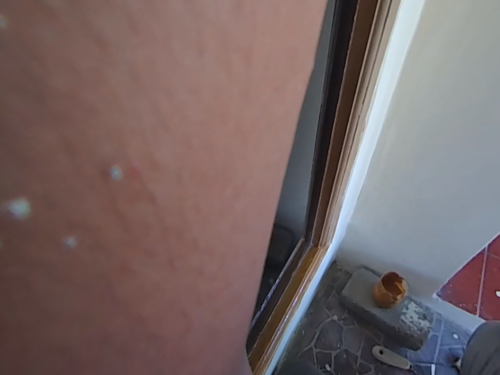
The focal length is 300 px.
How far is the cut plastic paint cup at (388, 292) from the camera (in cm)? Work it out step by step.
Edges: (401, 276), (377, 306)
Physical span ≈ 9.4 cm
Span in pixels = √((401 - 377)² + (306 - 276)²) = 38 px
Depth = focal length · physical span / span in pixels = 300 · 9.4 / 38 = 74.2 cm
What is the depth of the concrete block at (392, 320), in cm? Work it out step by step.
Edges: (346, 283), (428, 334)
Physical span ≈ 25.0 cm
Span in pixels = √((428 - 346)² + (334 - 283)²) = 97 px
Depth = focal length · physical span / span in pixels = 300 · 25.0 / 97 = 77.3 cm
